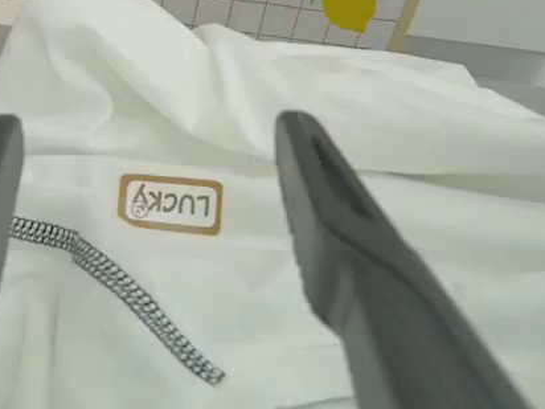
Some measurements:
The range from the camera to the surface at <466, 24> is 123 cm.
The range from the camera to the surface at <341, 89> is 29 cm.
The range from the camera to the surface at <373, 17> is 97 cm.
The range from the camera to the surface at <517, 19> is 124 cm.
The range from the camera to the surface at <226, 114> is 28 cm.
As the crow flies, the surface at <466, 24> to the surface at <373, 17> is 33 cm.
